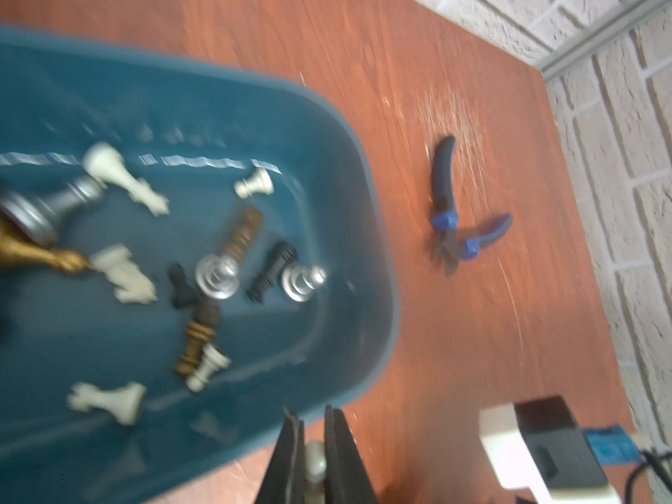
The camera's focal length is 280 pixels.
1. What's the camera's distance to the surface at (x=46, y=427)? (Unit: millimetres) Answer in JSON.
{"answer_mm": 124}
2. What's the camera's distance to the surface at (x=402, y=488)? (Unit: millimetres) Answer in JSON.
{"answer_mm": 216}
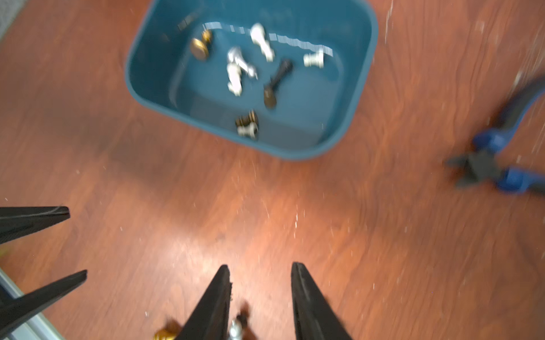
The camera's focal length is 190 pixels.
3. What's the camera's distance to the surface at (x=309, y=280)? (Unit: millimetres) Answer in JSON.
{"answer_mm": 81}
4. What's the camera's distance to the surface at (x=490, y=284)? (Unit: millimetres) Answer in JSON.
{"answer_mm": 191}
